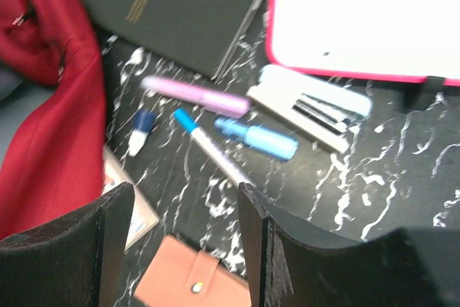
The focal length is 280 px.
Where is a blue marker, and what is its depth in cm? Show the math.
Position in the image: (257, 137)
Opposite edges: (214, 123), (295, 151)
Apparent size = sqrt((295 - 214)**2 + (151 - 123)**2) = 86 px
Real size ~ 8.5 cm
Distance from the camera = focal length * real size / apparent size = 280 * 8.5 / 86 = 27.7 cm
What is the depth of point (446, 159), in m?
0.24
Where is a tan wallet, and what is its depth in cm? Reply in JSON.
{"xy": [185, 281], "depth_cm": 27.7}
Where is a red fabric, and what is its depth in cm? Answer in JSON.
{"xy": [50, 176], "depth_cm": 26.6}
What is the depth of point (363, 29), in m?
0.22
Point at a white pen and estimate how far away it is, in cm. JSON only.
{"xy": [200, 137], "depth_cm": 29.2}
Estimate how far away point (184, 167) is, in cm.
30.3
